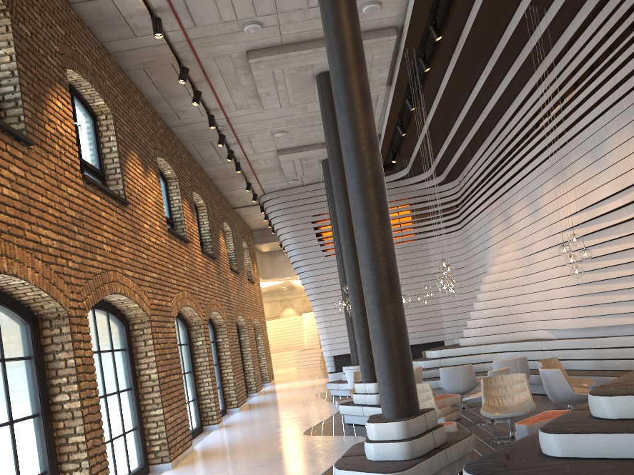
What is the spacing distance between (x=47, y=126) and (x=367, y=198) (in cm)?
342

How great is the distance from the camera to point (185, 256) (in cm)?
1228

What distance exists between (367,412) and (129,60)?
6596mm

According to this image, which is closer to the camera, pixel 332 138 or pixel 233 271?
pixel 332 138

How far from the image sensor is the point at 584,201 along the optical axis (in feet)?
30.9

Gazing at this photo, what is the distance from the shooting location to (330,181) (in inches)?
641

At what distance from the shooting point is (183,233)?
12758 millimetres

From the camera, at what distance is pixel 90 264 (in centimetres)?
717

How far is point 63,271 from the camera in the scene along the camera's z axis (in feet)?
21.0

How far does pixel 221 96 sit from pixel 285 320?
26.8 meters

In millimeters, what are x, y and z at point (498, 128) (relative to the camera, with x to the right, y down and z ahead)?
(3754, -2235, 13456)

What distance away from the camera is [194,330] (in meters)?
12.9

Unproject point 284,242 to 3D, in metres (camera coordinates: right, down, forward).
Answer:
(-1.03, 0.17, 19.75)

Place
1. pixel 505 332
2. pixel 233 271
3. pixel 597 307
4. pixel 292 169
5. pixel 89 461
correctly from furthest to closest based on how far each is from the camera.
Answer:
pixel 233 271 → pixel 292 169 → pixel 505 332 → pixel 597 307 → pixel 89 461

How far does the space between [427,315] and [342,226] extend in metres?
8.49

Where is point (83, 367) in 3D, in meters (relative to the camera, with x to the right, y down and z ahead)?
(-2.42, 1.35, 6.41)

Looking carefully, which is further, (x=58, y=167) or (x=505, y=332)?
(x=505, y=332)

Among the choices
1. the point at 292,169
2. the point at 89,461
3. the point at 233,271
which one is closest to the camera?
the point at 89,461

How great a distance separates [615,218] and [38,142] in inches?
287

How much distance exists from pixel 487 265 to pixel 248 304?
334 inches

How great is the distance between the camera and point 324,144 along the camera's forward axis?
1548 centimetres

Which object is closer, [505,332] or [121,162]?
[121,162]

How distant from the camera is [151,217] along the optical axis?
33.9 feet
